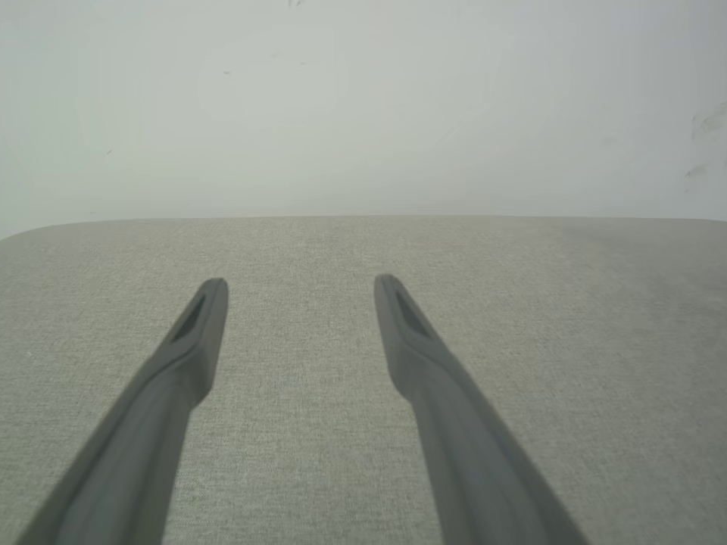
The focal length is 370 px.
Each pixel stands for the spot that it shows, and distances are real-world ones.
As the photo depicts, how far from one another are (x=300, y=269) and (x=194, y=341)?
0.925 feet

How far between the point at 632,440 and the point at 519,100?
21.86 inches

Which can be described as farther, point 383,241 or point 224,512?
point 383,241

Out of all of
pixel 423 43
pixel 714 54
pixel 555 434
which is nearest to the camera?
pixel 555 434

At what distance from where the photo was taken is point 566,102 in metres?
0.641

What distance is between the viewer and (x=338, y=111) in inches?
23.30

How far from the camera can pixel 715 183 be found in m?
0.765

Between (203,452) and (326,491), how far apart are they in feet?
0.233

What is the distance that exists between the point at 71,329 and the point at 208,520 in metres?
0.196

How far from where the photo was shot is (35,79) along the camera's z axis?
49.6cm

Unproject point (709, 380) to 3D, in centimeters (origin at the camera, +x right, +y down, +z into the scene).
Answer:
(24.3, 7.6, 28.1)

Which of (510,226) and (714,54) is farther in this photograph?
(714,54)

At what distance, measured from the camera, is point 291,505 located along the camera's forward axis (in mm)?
187

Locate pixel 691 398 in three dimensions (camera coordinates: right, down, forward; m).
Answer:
(0.218, 0.084, 0.266)

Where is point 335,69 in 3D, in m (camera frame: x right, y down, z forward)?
(-0.043, -0.315, 0.559)

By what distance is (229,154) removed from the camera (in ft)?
1.969

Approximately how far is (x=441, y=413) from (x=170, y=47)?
2.107 feet

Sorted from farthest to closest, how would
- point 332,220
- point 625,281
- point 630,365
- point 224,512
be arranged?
point 332,220
point 625,281
point 630,365
point 224,512

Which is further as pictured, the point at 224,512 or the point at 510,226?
the point at 510,226

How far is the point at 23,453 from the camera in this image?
0.609 ft

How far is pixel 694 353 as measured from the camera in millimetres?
302

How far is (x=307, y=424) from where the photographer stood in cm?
22.2

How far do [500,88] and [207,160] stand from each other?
496 millimetres
